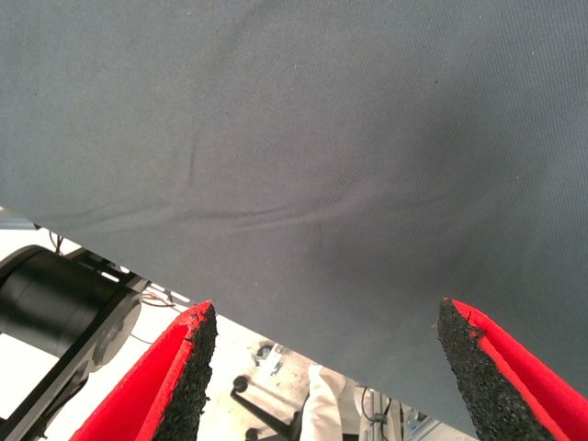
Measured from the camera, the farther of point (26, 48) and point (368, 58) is point (26, 48).
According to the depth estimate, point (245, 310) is 9.0 in from the camera.
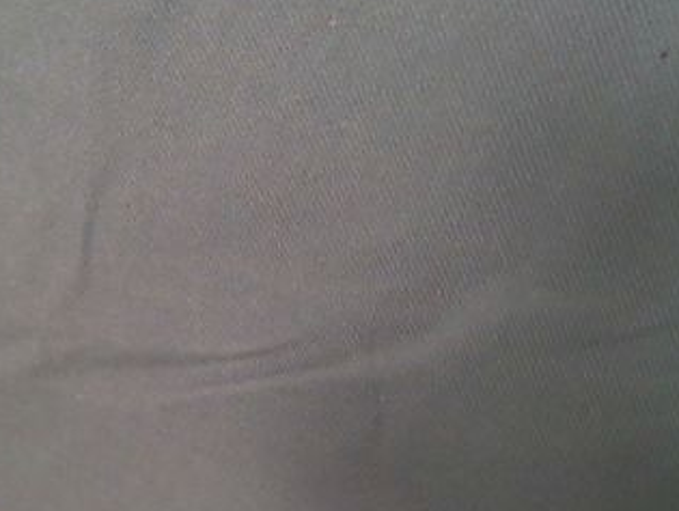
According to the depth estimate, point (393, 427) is 7.6 in from the camera.
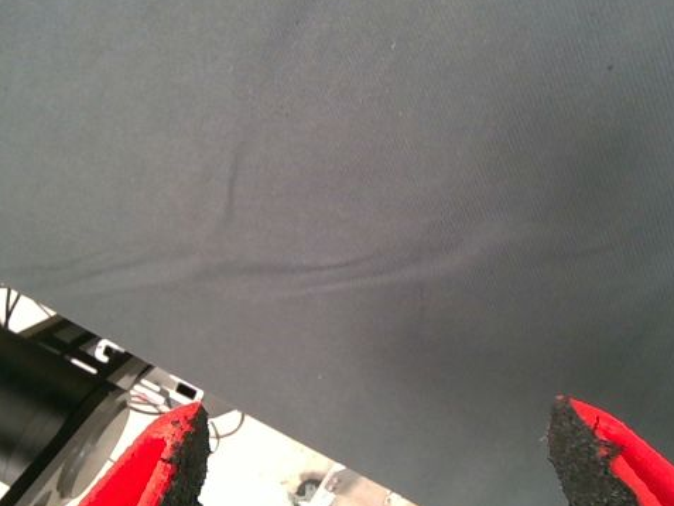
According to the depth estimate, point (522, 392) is 7.8 in from the camera.
